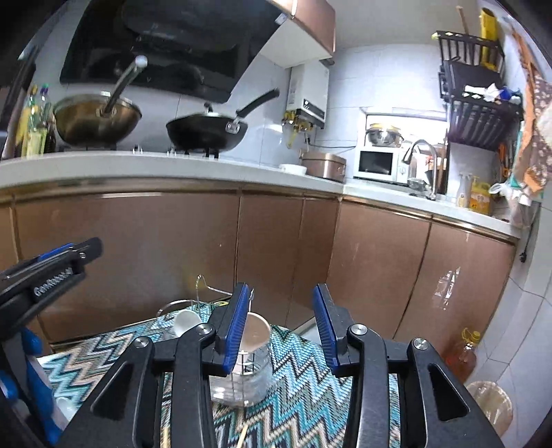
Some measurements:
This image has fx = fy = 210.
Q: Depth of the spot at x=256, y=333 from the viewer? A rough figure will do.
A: 24 cm
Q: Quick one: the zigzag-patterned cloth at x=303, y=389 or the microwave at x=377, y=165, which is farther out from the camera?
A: the microwave
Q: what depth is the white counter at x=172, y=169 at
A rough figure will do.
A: 38 cm
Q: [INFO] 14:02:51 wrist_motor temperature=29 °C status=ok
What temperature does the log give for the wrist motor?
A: 29 °C
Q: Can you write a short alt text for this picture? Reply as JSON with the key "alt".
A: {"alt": "A black robot gripper in front of a kitchen counter with two pans on the stove and a patterned cloth below"}
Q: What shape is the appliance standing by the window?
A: It is a rectangular box.
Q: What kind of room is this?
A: A kitchen
